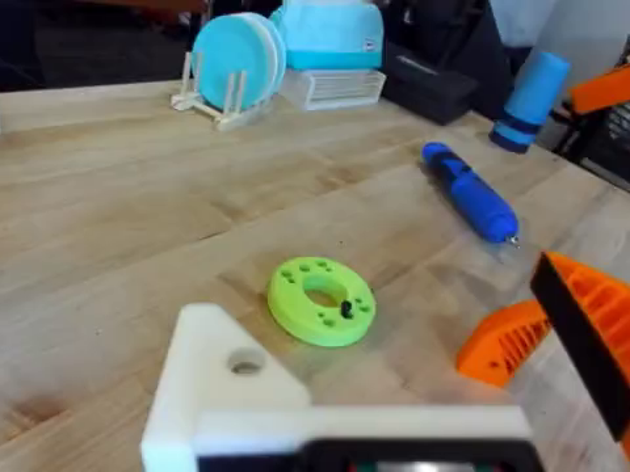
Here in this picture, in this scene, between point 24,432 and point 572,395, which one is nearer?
point 24,432

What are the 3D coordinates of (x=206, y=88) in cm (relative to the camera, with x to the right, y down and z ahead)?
(-14.4, -19.6, 63.7)

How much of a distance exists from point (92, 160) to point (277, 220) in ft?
0.640

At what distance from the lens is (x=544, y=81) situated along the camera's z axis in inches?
31.06

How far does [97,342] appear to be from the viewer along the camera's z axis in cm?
31.4

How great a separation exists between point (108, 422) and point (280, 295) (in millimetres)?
148

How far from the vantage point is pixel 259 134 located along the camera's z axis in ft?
2.068

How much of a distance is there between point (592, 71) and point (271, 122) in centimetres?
220.9

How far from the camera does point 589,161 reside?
6.079 ft

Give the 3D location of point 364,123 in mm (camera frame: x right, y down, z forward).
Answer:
(78, -179, 764)

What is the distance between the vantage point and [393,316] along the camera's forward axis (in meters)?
0.415

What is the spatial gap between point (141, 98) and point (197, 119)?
0.261ft

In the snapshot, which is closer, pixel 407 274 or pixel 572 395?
pixel 572 395

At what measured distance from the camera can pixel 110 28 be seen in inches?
125.78

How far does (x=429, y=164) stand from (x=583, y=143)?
4.615 feet

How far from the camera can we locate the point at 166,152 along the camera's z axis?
0.530 m

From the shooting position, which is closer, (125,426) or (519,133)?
(125,426)

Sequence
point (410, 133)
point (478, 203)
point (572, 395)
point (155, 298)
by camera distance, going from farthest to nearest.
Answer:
point (410, 133) → point (478, 203) → point (572, 395) → point (155, 298)

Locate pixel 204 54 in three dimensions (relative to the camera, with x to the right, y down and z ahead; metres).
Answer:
(-0.144, -0.237, 0.624)

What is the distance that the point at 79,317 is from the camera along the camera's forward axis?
0.325 m

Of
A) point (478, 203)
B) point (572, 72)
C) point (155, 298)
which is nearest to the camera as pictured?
point (155, 298)

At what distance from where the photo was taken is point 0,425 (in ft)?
0.841

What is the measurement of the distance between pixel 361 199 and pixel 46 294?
346 millimetres
